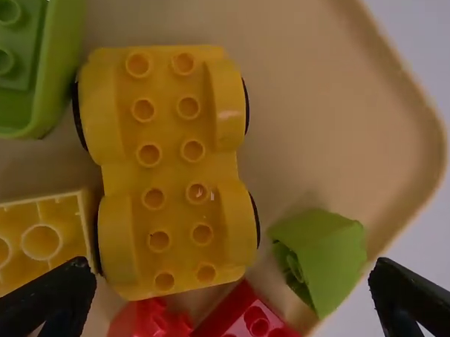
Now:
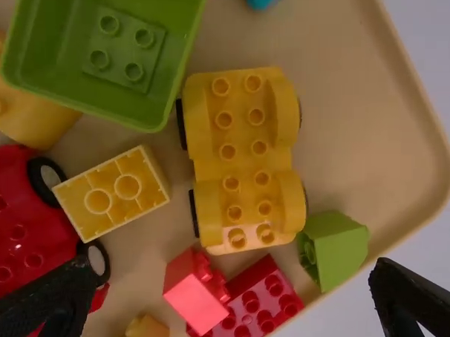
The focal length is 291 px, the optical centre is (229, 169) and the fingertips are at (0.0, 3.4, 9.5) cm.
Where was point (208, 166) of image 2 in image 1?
[120, 173]
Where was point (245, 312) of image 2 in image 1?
out of view
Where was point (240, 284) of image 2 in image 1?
[213, 328]
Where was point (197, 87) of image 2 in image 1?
[101, 65]
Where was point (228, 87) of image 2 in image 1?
[149, 67]
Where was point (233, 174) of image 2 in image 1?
[157, 184]
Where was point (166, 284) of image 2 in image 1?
out of view
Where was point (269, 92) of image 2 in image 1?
[206, 76]
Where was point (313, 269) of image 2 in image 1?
[303, 290]
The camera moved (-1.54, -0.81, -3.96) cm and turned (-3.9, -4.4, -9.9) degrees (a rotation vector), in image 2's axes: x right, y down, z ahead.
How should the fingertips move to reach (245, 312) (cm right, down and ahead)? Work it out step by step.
Same point in image 1: out of view, so can't triangulate
Depth by eye ≈ 16.6 cm
Right of the camera = (x − centre x) × depth ÷ focal length = (245 − 229) × 16.6 ÷ 291 = 0.9 cm
Down from the camera = (y − centre y) × depth ÷ focal length = (312 − 169) × 16.6 ÷ 291 = 8.2 cm
Offset = (right, down, depth) − fingertips = (0.9, 8.2, 16.6) − (0.0, 3.4, 9.5) = (0.9, 4.8, 7.1) cm
Is that point where the fingertips would close? no
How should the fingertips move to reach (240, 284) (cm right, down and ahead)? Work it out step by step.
Same point in image 1: (213, 328)
Lens distortion: small
Without the rotation = (213, 328) rotated by (3.9, 4.4, 9.9) degrees = (211, 300)
Parallax in x = 211 − 240 = -29 px
Pixels from centre = 211 − 229 = -18 px
Depth = (focal length × move right − pixels from centre × move ahead) ÷ parallax = (291 × (-1.54) − (-18) × (-3.96)) ÷ (-29) = (-448.14 − 71.28) ÷ (-29) = -519.42 ÷ (-29) = 17.9 cm
Right of the camera = (x − centre x) × depth ÷ focal length = (240 − 229) × 17.9 ÷ 291 = 0.7 cm
Down from the camera = (y − centre y) × depth ÷ focal length = (284 − 169) × 17.9 ÷ 291 = 7.1 cm
Offset = (right, down, depth) − fingertips = (0.7, 7.1, 17.9) − (0.0, 3.4, 9.5) = (0.7, 3.7, 8.4) cm
Is that point where the fingertips would close? no
